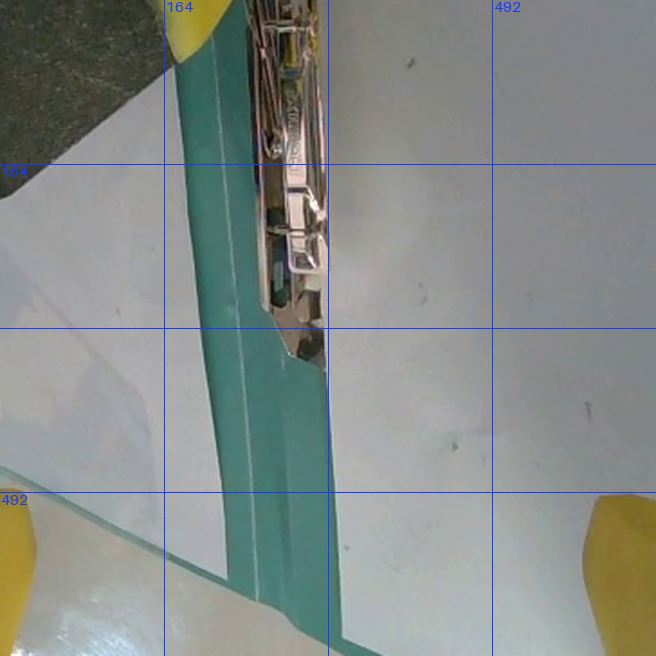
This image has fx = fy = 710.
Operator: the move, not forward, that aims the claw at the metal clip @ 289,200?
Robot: left by 0.005 metres, up by 0.009 metres
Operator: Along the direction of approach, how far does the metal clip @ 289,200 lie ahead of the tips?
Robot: 0.097 metres
